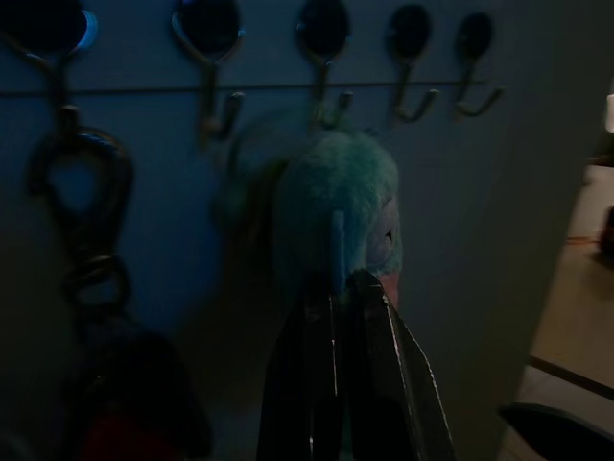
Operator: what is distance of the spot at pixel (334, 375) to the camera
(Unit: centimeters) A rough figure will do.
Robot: Looks like 7 centimeters.
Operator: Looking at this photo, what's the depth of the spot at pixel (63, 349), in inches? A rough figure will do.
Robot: About 5 inches from the camera.
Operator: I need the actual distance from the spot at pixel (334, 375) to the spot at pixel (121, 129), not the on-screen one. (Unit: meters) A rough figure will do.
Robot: 0.09 meters or so.
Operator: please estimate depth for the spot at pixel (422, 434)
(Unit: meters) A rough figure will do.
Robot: The spot at pixel (422, 434) sits about 0.06 meters away.
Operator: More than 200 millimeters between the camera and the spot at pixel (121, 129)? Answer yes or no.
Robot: no
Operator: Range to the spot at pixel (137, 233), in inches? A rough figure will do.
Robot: I'd estimate 5 inches.
